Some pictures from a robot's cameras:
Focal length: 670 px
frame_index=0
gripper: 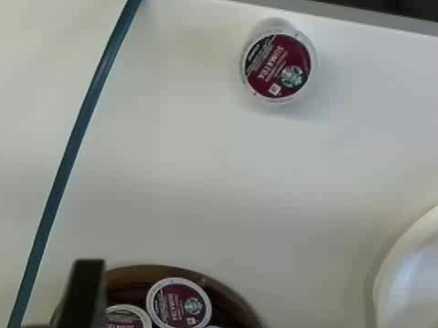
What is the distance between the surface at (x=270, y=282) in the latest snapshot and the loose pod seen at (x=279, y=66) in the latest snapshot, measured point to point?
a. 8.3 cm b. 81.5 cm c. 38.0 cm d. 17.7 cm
d. 17.7 cm
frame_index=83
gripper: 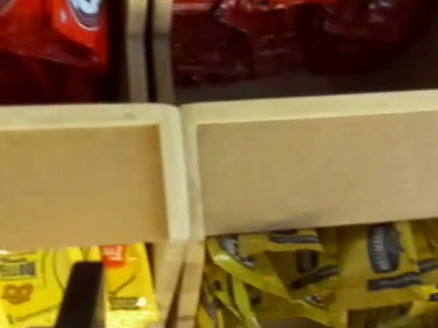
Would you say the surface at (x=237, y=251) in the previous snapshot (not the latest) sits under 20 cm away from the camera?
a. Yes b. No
b. No
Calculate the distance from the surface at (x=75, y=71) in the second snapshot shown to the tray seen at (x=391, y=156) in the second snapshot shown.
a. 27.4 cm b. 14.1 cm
b. 14.1 cm
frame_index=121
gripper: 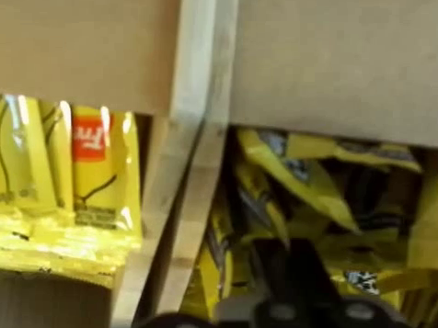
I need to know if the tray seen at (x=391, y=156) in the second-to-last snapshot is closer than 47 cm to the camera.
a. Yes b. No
a. Yes
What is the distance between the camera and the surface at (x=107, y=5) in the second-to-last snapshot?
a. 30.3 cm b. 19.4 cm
a. 30.3 cm
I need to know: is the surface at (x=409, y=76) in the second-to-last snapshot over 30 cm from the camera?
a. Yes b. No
a. Yes
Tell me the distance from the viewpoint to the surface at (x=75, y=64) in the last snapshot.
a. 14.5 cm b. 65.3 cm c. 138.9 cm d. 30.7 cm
a. 14.5 cm
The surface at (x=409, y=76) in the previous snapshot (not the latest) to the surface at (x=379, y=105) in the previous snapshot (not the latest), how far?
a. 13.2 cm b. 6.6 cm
a. 13.2 cm
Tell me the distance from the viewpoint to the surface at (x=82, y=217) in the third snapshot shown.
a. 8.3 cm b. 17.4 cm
b. 17.4 cm
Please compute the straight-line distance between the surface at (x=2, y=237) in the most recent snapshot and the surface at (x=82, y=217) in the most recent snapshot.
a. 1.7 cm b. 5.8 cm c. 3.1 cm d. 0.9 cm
c. 3.1 cm
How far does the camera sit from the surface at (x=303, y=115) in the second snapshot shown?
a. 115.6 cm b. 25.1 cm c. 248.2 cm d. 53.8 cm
b. 25.1 cm
